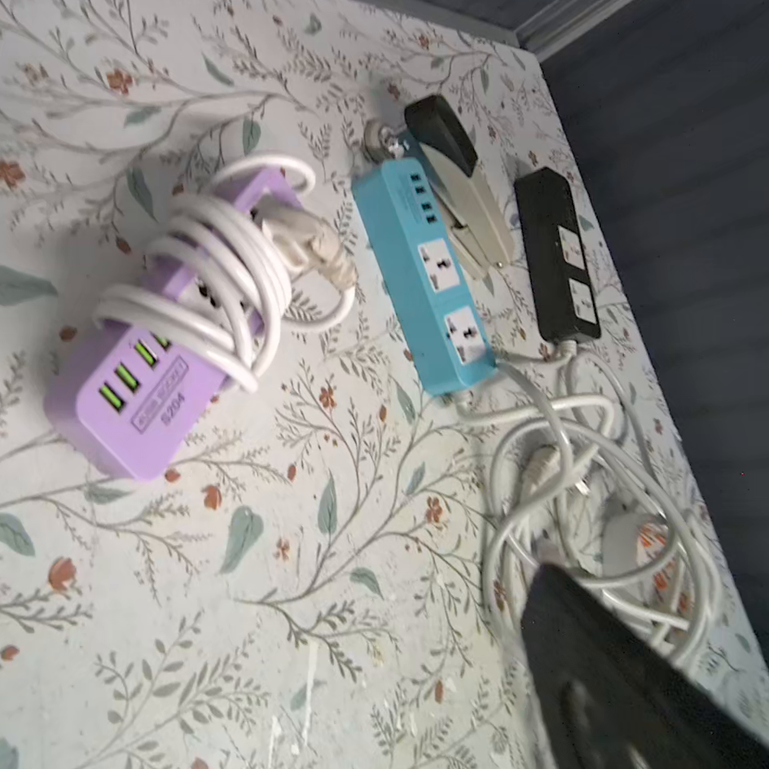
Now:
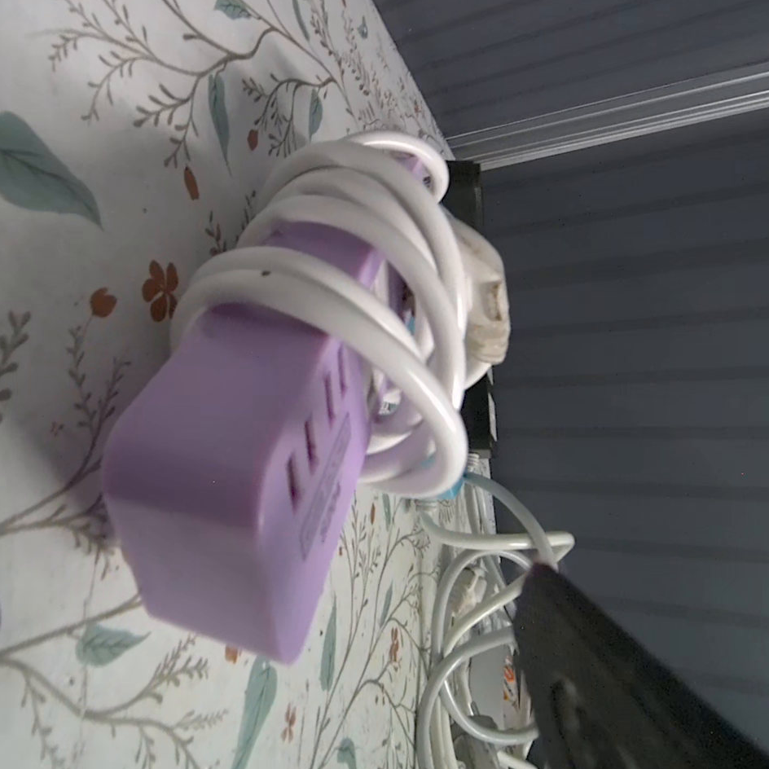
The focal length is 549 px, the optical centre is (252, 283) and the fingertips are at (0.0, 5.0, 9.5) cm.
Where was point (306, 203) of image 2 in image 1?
[161, 243]
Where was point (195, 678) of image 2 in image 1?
[178, 515]
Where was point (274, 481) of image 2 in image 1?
[88, 401]
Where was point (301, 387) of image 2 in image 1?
[109, 352]
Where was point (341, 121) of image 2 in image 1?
[288, 123]
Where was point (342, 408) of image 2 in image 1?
[168, 355]
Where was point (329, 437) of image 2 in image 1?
[153, 371]
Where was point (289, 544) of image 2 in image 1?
[117, 427]
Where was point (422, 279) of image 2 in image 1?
[208, 274]
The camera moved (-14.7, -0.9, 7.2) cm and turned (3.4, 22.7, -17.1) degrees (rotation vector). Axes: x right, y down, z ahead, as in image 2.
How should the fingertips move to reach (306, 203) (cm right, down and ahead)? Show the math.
Same point in image 1: (161, 243)
Lens distortion: small
With the camera's turn undone = (161, 243) rotated by (-3.4, -22.7, 17.1) degrees = (-73, 207)
Shift in x = -73 − 306 = -379 px
Pixels from centre = -73 − 252 = -325 px
Depth = (focal length × move right − pixels from centre × move ahead) ÷ shift = (549 × (-14.7) − (-325) × 7.2) ÷ (-379) = (-8070.3 − (-2340)) ÷ (-379) = -5730.3 ÷ (-379) = 15.1 cm
Right of the camera = (x − centre x) × depth ÷ focal length = (306 − 252) × 15.1 ÷ 549 = 1.5 cm
Down from the camera = (y − centre y) × depth ÷ focal length = (203 − 283) × 15.1 ÷ 549 = -2.2 cm
Offset = (right, down, depth) − fingertips = (1.5, -2.2, 15.1) − (0.0, 5.0, 9.5) = (1.5, -7.2, 5.6) cm
Is that point where the fingertips would close? no
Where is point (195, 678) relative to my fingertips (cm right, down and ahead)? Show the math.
Same point in image 1: (178, 515)
Lens distortion: small
With the camera's turn undone = (178, 515) rotated by (-3.4, -22.7, 17.1) degrees = (-164, 525)
Shift in x = -164 − 195 = -359 px
Pixels from centre = -164 − 252 = -416 px
Depth = (focal length × move right − pixels from centre × move ahead) ÷ shift = (549 × (-14.7) − (-416) × 7.2) ÷ (-359) = (-8070.3 − (-2995.2)) ÷ (-359) = -5075.1 ÷ (-359) = 14.1 cm
Right of the camera ≈ -1.5 cm
Down from the camera ≈ 9.5 cm
Offset = (right, down, depth) − fingertips = (-1.5, 9.5, 14.1) − (0.0, 5.0, 9.5) = (-1.5, 4.5, 4.6) cm
Is that point where the fingertips would close? no
